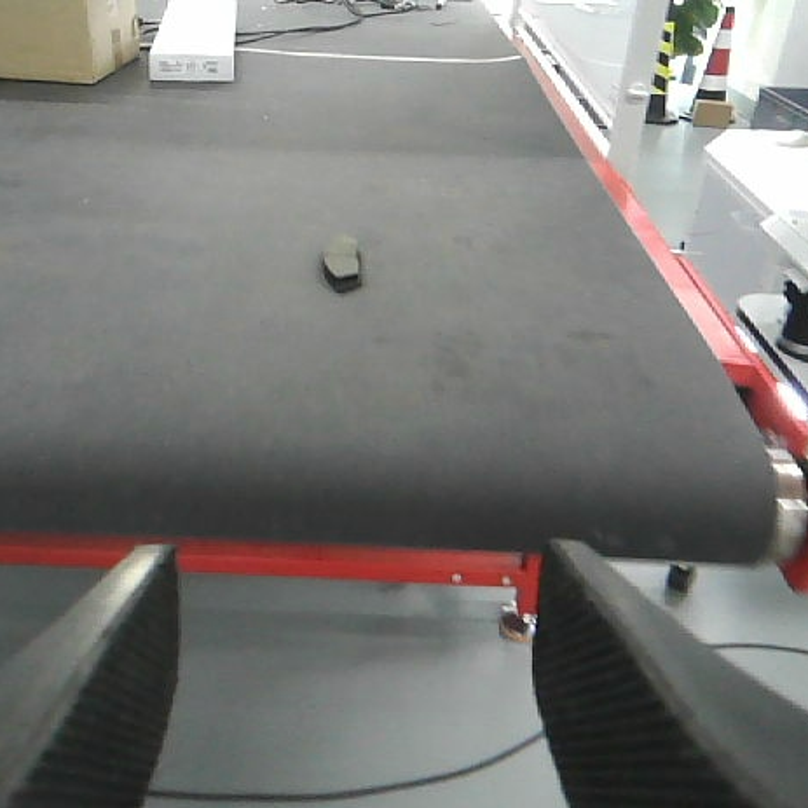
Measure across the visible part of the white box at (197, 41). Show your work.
True size: about 13.7 cm
Edges: (154, 41), (234, 41)
Apparent size = 234 - 154 = 80 px
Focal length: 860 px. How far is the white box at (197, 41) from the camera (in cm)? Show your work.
Depth = focal length * true size / apparent size = 860 * 13.7 / 80 = 147.3 cm
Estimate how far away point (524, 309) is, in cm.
75.9
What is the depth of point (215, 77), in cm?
145.6
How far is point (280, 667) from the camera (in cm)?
136.0
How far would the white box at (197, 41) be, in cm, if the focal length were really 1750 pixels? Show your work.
Depth = focal length * true size / apparent size = 1750 * 13.7 / 80 = 299.7 cm
